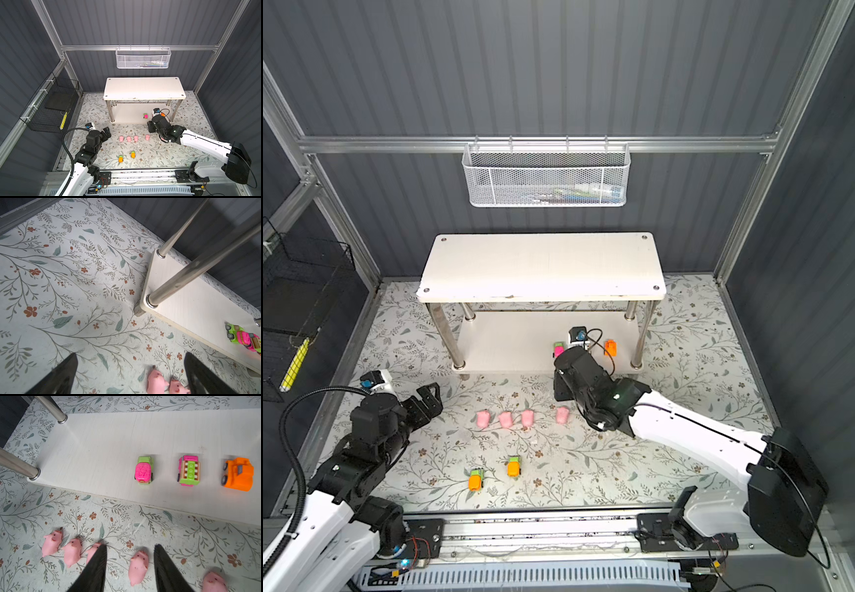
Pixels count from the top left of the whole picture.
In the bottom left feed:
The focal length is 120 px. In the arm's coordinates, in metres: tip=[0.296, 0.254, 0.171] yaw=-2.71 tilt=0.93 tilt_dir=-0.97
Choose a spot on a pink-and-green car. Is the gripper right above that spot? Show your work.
Pink-and-green car: at (144, 471)
Where the gripper would land: (148, 546)
Offset right in the picture ~ 0.011 m (measured in the arm's xy plane; from this camera angle, the point appears left of the landing spot)
Offset up in the picture ~ 0.098 m
Picture right, in the arm's axes = (cos(yaw), sin(yaw)) = (cos(-2.71), sin(-2.71)) = (-0.908, -0.418)
Picture up, in the arm's axes = (-sin(yaw), cos(yaw)) = (0.418, -0.908)
Move = offset right * picture right + offset up * picture up = 0.011 * (-0.908, -0.418) + 0.098 * (0.418, -0.908) = (0.031, -0.094) m
Goal = tip + move = (0.296, 0.254) + (0.031, -0.094) = (0.327, 0.160) m
Distance to move = sqrt(0.031**2 + (-0.094)**2) = 0.099 m
Lined up (within 0.02 m)? 0.099 >= 0.02, so no
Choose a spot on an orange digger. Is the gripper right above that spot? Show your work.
Orange digger: at (238, 474)
Where the gripper would land: (148, 546)
Offset right in the picture ~ 0.134 m
Offset up in the picture ~ 0.080 m
Picture right, in the arm's axes = (cos(yaw), sin(yaw)) = (cos(-2.71), sin(-2.71)) = (-0.908, -0.418)
Picture up, in the arm's axes = (-sin(yaw), cos(yaw)) = (0.418, -0.908)
Move = offset right * picture right + offset up * picture up = 0.134 * (-0.908, -0.418) + 0.080 * (0.418, -0.908) = (-0.088, -0.129) m
Goal = tip + move = (0.296, 0.254) + (-0.088, -0.129) = (0.208, 0.125) m
Distance to move = sqrt((-0.088)**2 + (-0.129)**2) = 0.156 m
Lined up (within 0.02 m)? 0.156 >= 0.02, so no
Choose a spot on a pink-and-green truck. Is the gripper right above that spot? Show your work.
Pink-and-green truck: at (189, 471)
Where the gripper would land: (148, 546)
Offset right in the picture ~ 0.073 m
Offset up in the picture ~ 0.090 m
Picture right, in the arm's axes = (cos(yaw), sin(yaw)) = (cos(-2.71), sin(-2.71)) = (-0.908, -0.418)
Picture up, in the arm's axes = (-sin(yaw), cos(yaw)) = (0.418, -0.908)
Move = offset right * picture right + offset up * picture up = 0.073 * (-0.908, -0.418) + 0.090 * (0.418, -0.908) = (-0.029, -0.112) m
Goal = tip + move = (0.296, 0.254) + (-0.029, -0.112) = (0.267, 0.142) m
Distance to move = sqrt((-0.029)**2 + (-0.112)**2) = 0.116 m
Lined up (within 0.02 m)? 0.116 >= 0.02, so no
